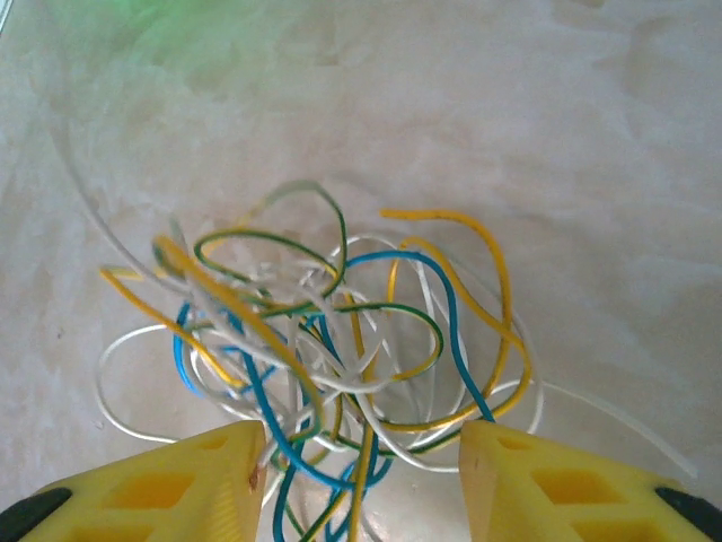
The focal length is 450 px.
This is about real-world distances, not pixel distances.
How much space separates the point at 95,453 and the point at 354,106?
17.8cm

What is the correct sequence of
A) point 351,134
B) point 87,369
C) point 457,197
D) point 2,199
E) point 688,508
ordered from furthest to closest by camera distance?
1. point 2,199
2. point 87,369
3. point 351,134
4. point 457,197
5. point 688,508

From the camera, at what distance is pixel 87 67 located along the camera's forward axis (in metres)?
0.256

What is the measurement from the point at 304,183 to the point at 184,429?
4.01 inches

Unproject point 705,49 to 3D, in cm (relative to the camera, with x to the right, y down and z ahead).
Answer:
(8.4, -5.5, 10.7)

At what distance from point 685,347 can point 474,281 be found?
0.165ft

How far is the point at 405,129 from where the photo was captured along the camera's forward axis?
0.473ft

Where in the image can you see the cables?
[327,339]

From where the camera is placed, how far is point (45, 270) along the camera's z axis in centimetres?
23.5

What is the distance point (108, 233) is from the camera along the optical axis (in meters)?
0.207

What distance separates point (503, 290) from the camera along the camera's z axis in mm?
119

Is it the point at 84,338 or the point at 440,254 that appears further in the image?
the point at 84,338

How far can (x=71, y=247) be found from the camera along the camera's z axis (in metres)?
0.227

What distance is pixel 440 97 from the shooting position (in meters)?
0.140

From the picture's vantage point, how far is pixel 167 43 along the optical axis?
0.221m

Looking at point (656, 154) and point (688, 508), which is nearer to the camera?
point (688, 508)

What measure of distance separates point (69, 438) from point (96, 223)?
0.100 metres

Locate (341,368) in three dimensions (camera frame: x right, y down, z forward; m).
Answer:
(-0.006, 0.025, 0.122)
